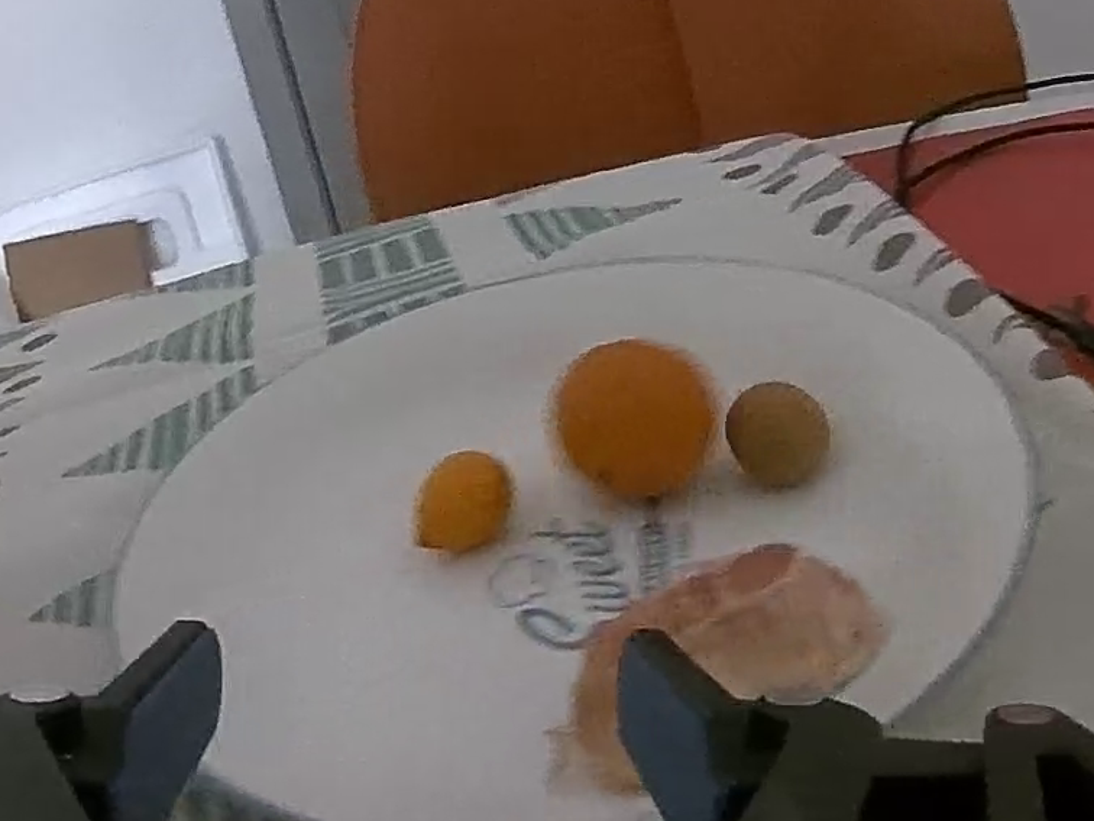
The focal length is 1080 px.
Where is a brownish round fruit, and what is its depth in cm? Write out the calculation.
Location: (780, 433)
Edges: (779, 384), (779, 488)
Span in pixels = 488 - 384 = 104 px
True span: about 2.6 cm
Distance from the camera = focal length * true span / span in pixels = 1080 * 2.6 / 104 = 27.0 cm
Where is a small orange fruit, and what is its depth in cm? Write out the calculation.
Location: (635, 414)
Edges: (560, 380), (706, 453)
Span in pixels = sqrt((706 - 560)^2 + (453 - 380)^2) = 163 px
True span: about 4.0 cm
Distance from the camera = focal length * true span / span in pixels = 1080 * 4.0 / 163 = 26.5 cm
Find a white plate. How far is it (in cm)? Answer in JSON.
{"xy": [394, 688], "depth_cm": 23.8}
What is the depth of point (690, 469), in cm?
26.1
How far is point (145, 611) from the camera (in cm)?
23.4
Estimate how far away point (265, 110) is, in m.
1.680
